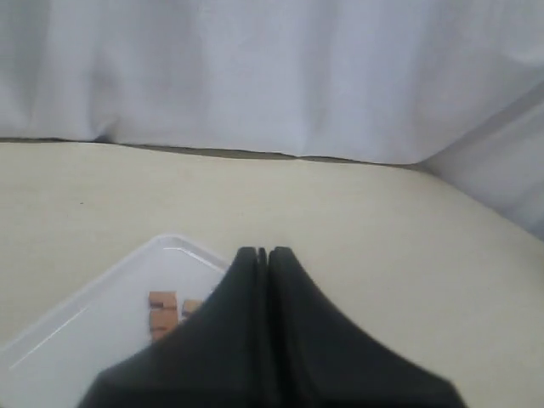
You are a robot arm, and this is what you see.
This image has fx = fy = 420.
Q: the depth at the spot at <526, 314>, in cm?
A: 60.9 centimetres
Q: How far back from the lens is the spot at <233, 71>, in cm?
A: 72.5 centimetres
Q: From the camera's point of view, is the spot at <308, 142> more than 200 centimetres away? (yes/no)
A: No
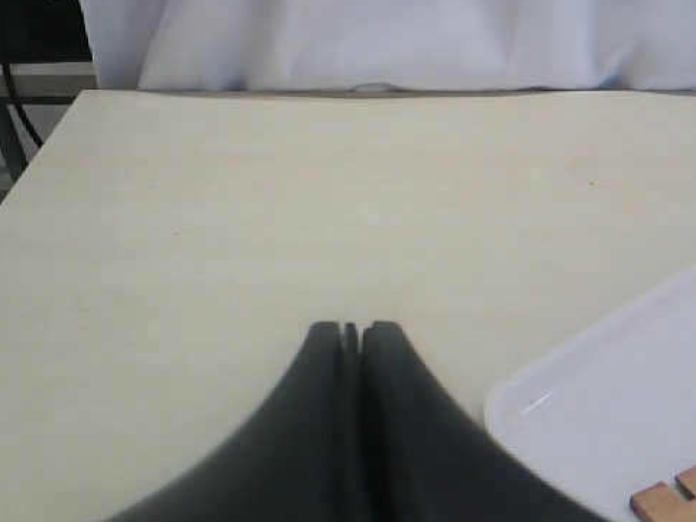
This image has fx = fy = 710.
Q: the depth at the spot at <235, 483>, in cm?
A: 7.0 centimetres
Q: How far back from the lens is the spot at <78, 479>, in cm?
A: 31.6 centimetres
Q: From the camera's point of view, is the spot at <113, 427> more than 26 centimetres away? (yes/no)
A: Yes
